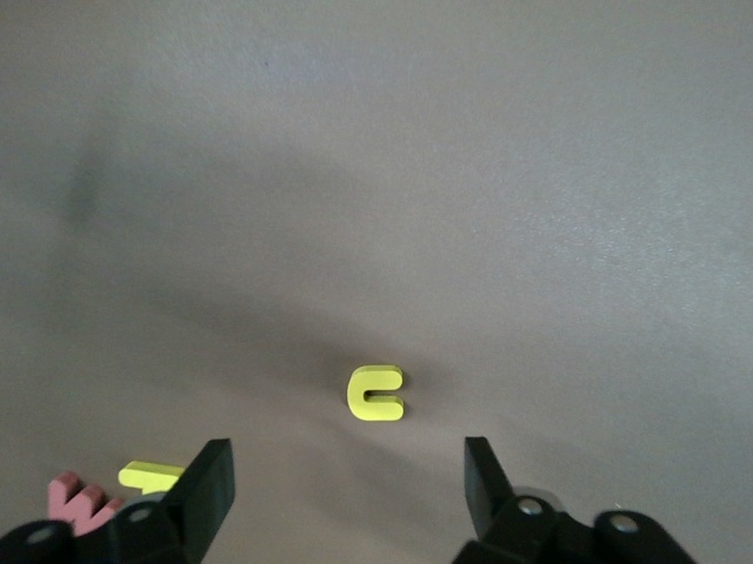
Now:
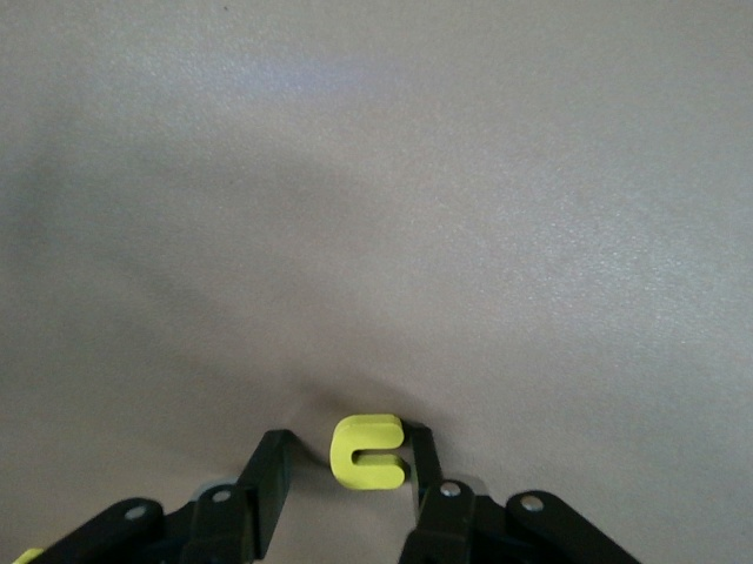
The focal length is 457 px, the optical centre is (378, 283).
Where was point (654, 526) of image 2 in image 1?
[601, 455]
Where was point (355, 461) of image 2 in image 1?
[366, 399]
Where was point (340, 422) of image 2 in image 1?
[355, 370]
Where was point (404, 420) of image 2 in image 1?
[404, 369]
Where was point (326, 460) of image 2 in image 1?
[343, 396]
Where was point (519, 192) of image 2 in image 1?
[488, 194]
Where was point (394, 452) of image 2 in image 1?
[396, 394]
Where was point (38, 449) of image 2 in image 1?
[134, 389]
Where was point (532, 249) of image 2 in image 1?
[499, 238]
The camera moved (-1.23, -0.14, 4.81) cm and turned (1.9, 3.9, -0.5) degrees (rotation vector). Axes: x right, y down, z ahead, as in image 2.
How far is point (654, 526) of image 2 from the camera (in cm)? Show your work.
In image 1: (601, 455)
Lens distortion: small
With the camera's turn undone = (601, 455) rotated by (-1.9, -3.9, 0.5) degrees = (565, 469)
Shift in x = 565 - 654 = -89 px
Pixels from centre = 565 - 378 = 187 px
Depth = (focal length × move right - pixels from centre × move ahead) / shift = (457 × (-1.23) - 187 × 4.81) / (-89) = (-562.11 - 899.47) / (-89) = -1461.58 / (-89) = 16.4 cm
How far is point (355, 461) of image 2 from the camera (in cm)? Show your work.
In image 1: (366, 399)
Lens distortion: small
With the camera's turn undone = (366, 399) rotated by (-1.9, -3.9, 0.5) degrees = (333, 416)
Shift in y = 416 - 461 = -45 px
Pixels from centre = 416 - 283 = 133 px
Depth = (focal length × move down - pixels from centre × move ahead) / shift = (457 × (-0.14) - 133 × 4.81) / (-45) = (-63.98 - 639.73) / (-45) = -703.71 / (-45) = 15.6 cm
